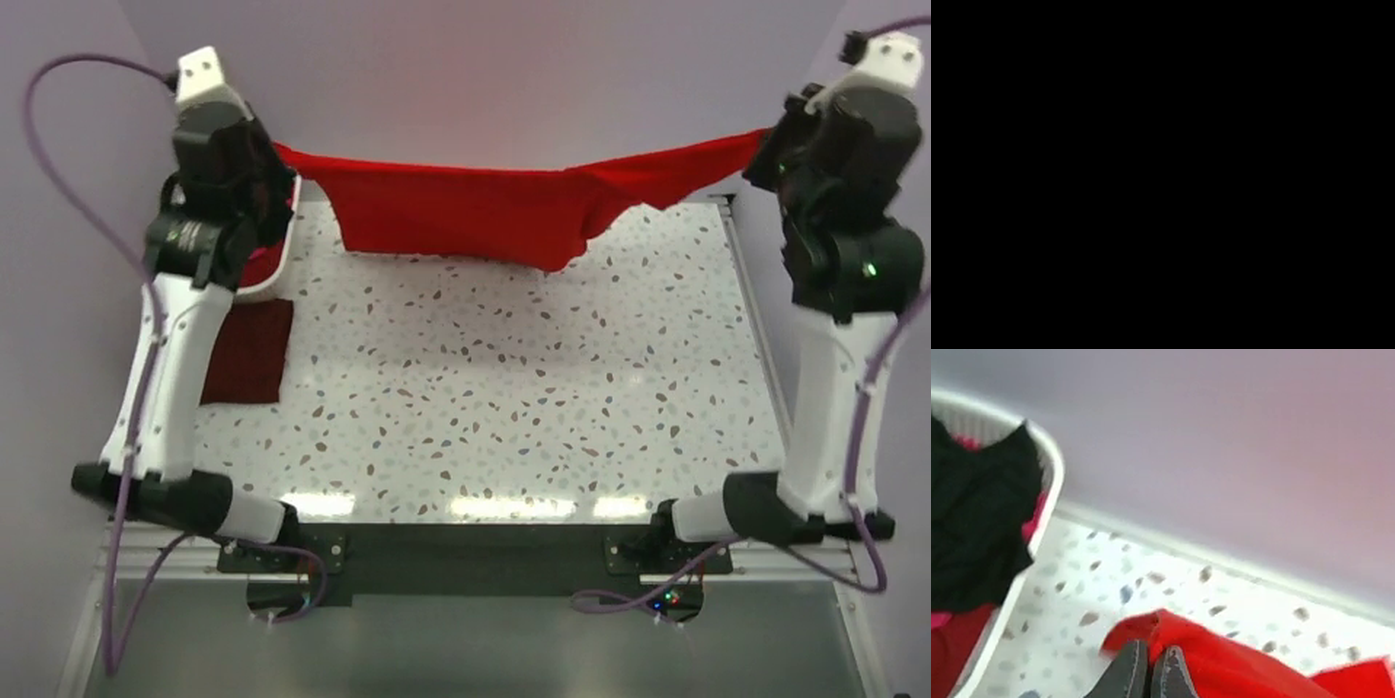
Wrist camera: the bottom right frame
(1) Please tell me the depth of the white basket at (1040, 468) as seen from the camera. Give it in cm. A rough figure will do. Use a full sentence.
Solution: In this image, the depth of the white basket at (1040, 468) is roughly 62 centimeters.
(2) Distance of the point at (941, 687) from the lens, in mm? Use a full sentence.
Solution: Relative to the camera, the point at (941, 687) sits at a depth of 490 millimeters.
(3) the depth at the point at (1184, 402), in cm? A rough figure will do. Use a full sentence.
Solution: In camera coordinates, the point at (1184, 402) has a depth of 56 centimeters.
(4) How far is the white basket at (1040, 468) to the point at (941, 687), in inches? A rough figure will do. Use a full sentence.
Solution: As the crow flies, the white basket at (1040, 468) to the point at (941, 687) is 10 inches.
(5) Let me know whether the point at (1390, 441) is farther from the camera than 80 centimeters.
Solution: No.
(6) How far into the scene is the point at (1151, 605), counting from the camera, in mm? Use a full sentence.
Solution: The distance from the camera to the point at (1151, 605) is 650 millimeters.
